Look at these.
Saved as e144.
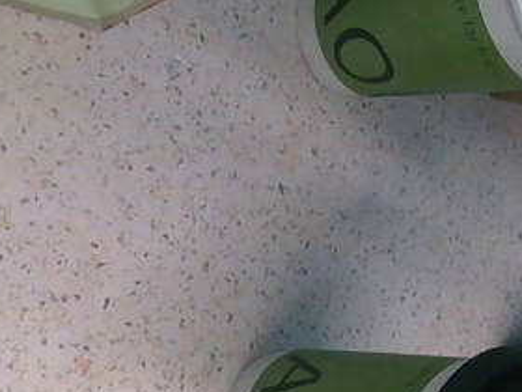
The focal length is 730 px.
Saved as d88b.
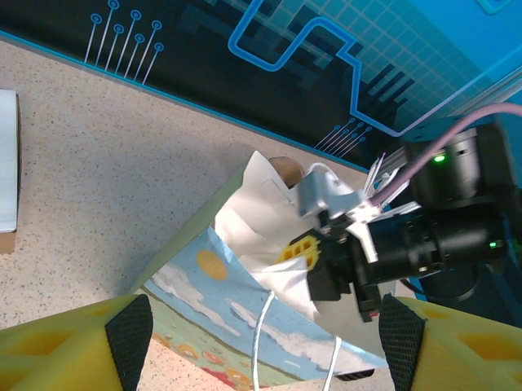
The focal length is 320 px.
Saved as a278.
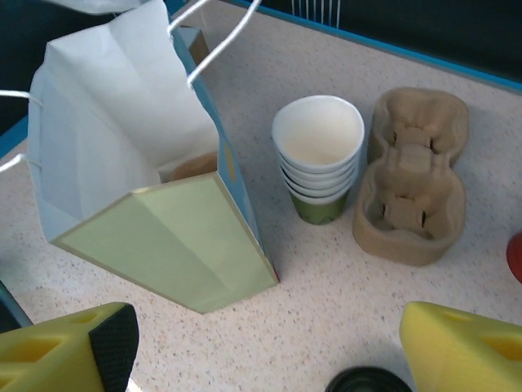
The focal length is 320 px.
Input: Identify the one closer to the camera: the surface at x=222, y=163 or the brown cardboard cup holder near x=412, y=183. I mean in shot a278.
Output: Closer: the surface at x=222, y=163
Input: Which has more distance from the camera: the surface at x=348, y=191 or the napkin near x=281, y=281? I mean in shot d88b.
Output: The farther one is the napkin near x=281, y=281.
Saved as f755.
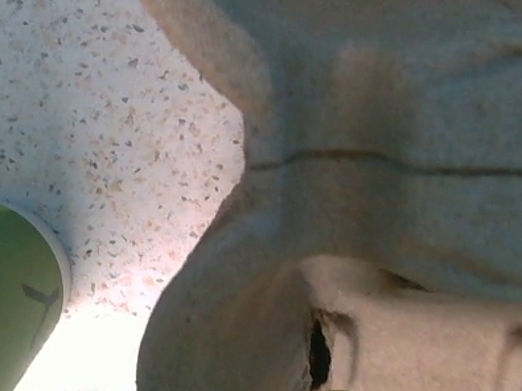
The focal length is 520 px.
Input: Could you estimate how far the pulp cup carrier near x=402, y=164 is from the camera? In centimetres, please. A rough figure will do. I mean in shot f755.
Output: Approximately 7 centimeters.
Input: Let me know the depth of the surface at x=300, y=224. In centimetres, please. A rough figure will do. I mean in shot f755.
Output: Close to 7 centimeters.
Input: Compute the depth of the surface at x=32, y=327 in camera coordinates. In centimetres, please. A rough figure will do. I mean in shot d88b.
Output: Approximately 7 centimeters.
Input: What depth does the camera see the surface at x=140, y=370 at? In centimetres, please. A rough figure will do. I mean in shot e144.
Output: The camera is 27 centimeters from the surface at x=140, y=370.
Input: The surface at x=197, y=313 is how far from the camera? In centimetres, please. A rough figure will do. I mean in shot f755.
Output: I'd estimate 7 centimeters.
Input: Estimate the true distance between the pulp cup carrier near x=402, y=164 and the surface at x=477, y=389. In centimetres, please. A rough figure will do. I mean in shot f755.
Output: I get 8 centimeters.
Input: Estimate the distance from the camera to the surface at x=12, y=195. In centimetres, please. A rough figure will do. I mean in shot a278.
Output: 57 centimeters.
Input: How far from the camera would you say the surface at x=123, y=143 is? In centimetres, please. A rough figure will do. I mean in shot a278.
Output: It's about 38 centimeters away.
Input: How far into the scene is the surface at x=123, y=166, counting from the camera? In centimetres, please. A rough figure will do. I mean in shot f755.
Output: I'd estimate 19 centimeters.
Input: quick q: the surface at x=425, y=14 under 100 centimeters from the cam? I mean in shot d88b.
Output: Yes
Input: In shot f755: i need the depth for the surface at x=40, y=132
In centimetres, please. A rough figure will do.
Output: The surface at x=40, y=132 sits about 19 centimeters away.
